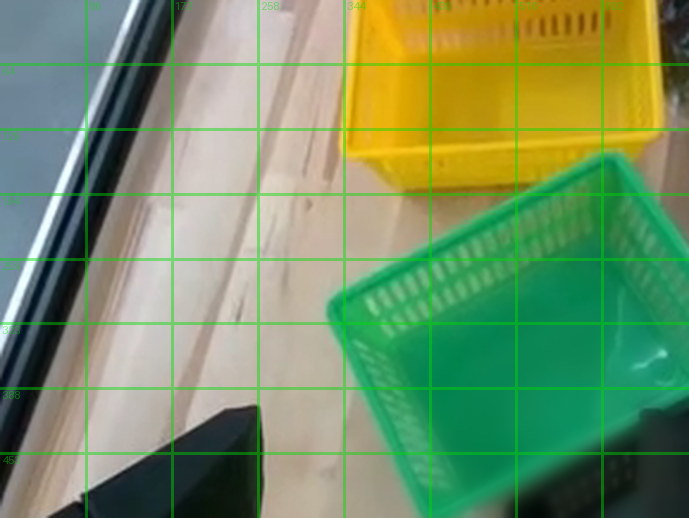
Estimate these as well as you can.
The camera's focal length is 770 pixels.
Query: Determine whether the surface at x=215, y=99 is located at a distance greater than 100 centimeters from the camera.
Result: No
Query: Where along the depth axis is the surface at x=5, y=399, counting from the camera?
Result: ~43.5 centimeters
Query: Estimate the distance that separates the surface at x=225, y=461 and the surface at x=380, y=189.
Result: ~35.6 centimeters
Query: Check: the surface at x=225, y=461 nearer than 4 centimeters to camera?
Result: No
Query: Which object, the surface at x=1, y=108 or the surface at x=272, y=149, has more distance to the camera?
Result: The surface at x=1, y=108
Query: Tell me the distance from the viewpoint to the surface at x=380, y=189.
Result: ~43.8 centimeters
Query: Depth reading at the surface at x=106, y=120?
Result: ~50.0 centimeters
